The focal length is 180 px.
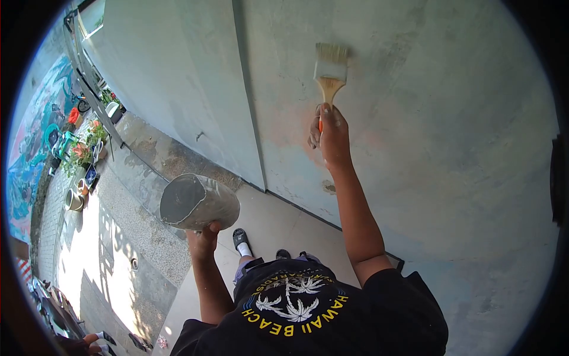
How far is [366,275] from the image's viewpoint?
12.00 inches

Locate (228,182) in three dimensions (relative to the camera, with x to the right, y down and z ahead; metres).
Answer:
(-0.515, 0.017, 1.596)

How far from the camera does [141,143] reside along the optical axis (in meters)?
1.74

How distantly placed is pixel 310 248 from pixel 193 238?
4.192 ft

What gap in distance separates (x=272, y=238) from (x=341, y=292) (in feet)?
3.92

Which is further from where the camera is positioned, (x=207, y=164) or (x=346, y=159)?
(x=207, y=164)

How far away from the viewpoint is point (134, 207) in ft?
4.68

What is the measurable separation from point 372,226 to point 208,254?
0.34 meters

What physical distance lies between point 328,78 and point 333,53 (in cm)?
5.8

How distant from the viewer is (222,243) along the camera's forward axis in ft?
4.51

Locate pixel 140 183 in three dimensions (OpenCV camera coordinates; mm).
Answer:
(-1590, 38, 1530)

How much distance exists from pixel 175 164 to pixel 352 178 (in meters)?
1.85

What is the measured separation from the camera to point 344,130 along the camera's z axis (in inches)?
12.47

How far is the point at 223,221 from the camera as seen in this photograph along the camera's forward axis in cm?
26.8

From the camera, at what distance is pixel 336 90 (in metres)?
0.31

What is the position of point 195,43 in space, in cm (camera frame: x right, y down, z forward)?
(-30.3, -45.8, 42.8)

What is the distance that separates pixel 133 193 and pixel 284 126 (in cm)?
188.4

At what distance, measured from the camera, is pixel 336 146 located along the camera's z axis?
0.31 metres

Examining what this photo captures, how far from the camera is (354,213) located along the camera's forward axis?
1.158 feet

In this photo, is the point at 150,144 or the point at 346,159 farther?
the point at 150,144
